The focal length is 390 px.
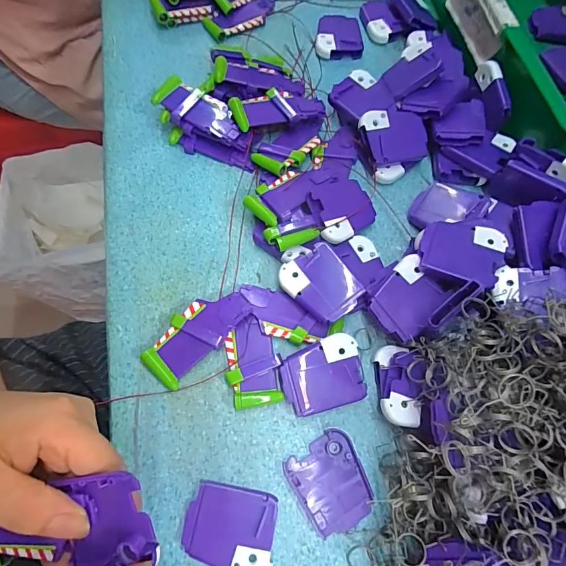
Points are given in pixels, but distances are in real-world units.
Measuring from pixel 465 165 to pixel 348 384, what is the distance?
0.239 meters

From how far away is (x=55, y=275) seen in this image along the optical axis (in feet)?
2.250

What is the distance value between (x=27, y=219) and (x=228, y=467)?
2.344ft

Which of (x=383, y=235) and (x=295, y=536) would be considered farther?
(x=383, y=235)

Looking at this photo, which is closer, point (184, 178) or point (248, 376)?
point (248, 376)

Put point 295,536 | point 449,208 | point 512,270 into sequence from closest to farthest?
point 295,536
point 512,270
point 449,208

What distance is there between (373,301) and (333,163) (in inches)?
5.96

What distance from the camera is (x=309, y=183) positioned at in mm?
356

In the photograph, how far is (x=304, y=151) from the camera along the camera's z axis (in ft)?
1.231

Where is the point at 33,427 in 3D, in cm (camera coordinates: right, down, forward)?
(-12.5, 7.2, 19.2)

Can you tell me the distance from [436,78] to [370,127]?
0.092 m

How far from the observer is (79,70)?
0.623 m

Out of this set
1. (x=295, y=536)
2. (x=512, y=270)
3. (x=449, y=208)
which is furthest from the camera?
(x=449, y=208)

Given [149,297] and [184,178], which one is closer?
[149,297]

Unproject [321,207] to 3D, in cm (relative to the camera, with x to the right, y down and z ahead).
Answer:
(3.3, -6.5, 33.9)

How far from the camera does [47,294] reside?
714 millimetres

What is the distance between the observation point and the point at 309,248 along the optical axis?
1.098 ft

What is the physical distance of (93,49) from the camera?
2.060 feet

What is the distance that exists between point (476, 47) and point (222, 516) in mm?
479

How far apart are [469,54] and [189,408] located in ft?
1.431

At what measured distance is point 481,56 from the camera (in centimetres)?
39.2

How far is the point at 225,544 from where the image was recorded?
25.6 cm

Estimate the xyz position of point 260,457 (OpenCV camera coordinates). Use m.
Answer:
(-0.016, 0.129, 0.284)
